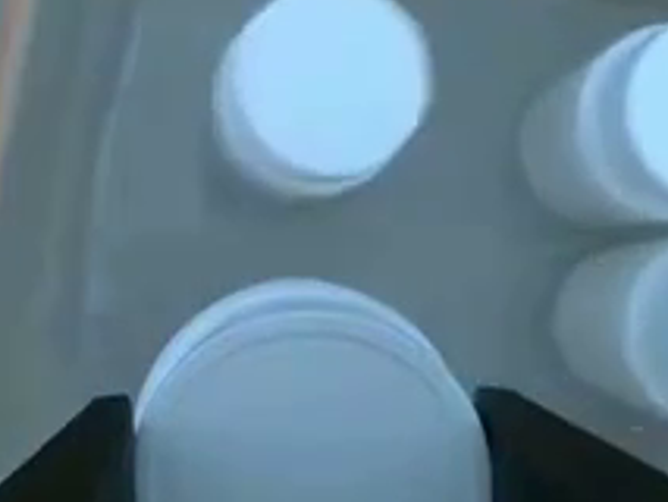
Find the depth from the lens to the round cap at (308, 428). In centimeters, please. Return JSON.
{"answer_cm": 10.5}
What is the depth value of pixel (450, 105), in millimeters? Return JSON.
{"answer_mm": 269}
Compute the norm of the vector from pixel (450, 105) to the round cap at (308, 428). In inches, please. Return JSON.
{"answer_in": 6.9}
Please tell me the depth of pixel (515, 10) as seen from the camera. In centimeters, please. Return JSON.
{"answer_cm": 27.1}
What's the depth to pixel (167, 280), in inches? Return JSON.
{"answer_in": 10.2}
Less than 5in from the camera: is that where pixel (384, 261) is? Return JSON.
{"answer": false}
